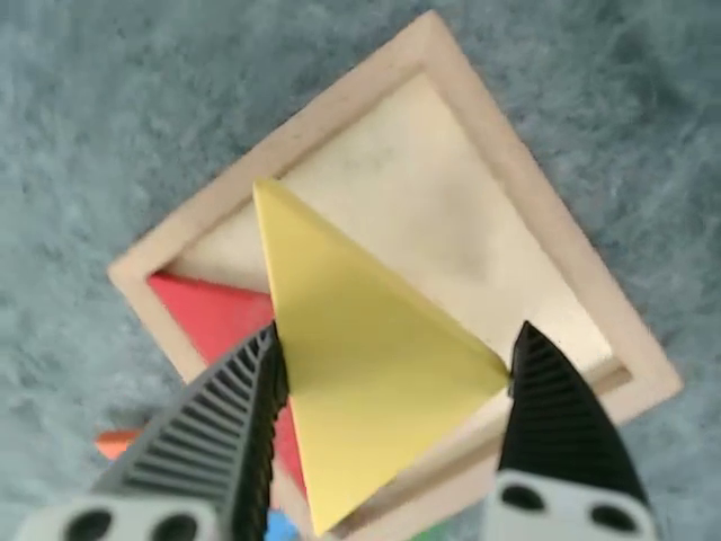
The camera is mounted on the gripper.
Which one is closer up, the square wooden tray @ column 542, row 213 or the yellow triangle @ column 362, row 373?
yellow triangle
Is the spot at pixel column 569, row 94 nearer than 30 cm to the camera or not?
Yes.
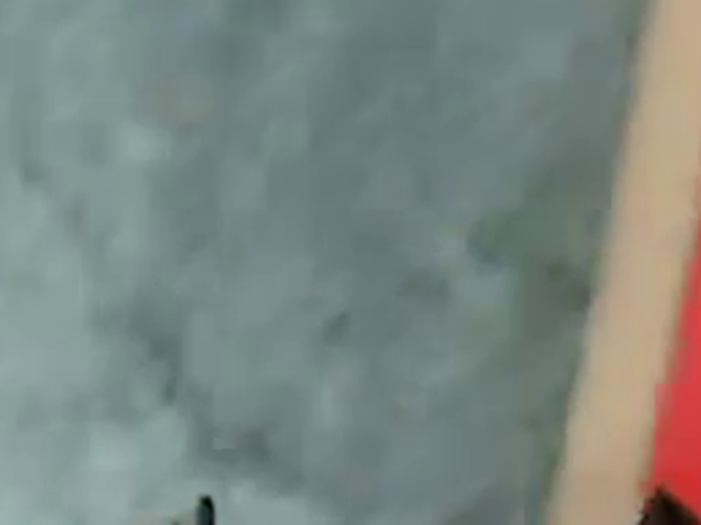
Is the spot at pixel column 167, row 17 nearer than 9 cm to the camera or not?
No.
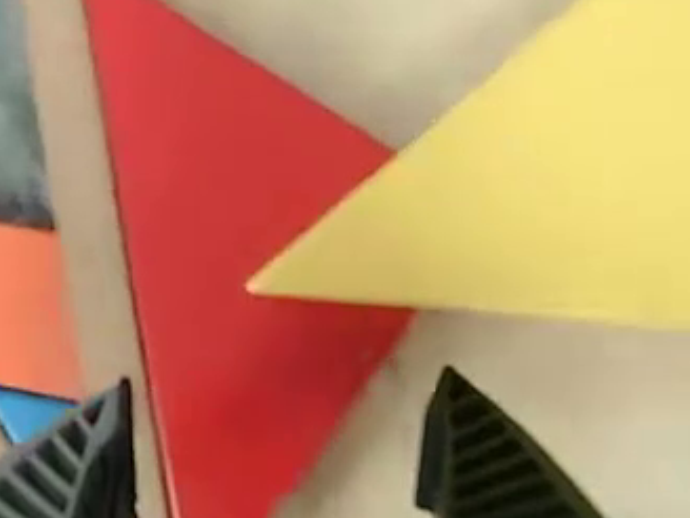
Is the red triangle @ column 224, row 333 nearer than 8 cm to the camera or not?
No.
